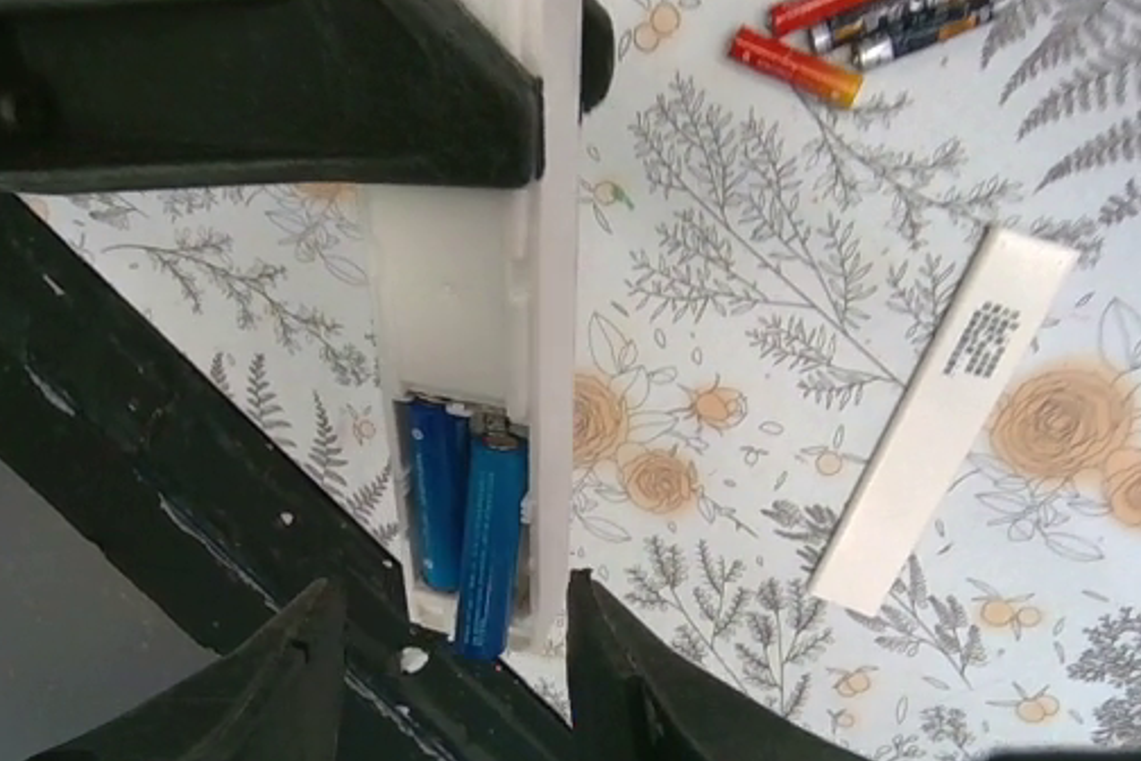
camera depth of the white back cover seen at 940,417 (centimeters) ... 31.5
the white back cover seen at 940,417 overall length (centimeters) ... 14.9
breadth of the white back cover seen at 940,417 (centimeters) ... 2.9
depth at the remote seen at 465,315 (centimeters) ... 13.4
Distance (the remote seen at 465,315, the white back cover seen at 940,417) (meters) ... 0.248
